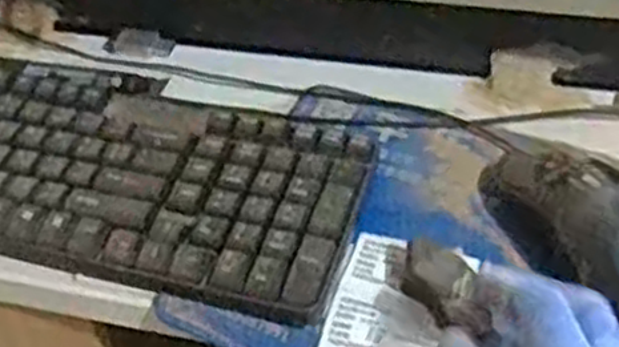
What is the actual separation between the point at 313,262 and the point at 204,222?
63 mm

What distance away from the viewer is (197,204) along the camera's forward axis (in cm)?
50.5

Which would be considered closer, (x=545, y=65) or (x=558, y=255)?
(x=558, y=255)

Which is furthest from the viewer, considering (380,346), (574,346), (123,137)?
(123,137)

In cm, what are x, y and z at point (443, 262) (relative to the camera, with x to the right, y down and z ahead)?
(6.7, 4.5, 48.3)

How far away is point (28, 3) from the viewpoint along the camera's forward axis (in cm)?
66.4

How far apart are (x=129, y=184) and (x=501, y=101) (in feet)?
0.760

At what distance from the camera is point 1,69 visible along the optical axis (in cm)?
60.0

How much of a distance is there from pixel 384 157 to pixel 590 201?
123mm

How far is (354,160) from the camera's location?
51.6 centimetres

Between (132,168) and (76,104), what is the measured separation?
0.068 metres

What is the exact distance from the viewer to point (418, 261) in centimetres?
48.3

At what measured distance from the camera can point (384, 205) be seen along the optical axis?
1.741ft

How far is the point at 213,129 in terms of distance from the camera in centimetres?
54.4

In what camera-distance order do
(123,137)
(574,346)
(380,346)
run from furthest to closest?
(123,137) > (380,346) > (574,346)

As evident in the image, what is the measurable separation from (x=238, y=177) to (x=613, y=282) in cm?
19.6

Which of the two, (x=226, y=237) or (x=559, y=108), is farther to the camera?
(x=559, y=108)

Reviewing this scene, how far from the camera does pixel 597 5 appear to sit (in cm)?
53.4

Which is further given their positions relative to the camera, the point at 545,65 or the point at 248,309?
the point at 545,65

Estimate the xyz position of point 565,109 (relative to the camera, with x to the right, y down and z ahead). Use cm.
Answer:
(15.1, -3.8, 57.7)

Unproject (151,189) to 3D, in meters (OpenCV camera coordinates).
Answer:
(-0.086, 0.009, 0.514)

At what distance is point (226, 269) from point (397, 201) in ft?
0.370

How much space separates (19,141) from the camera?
0.544 metres
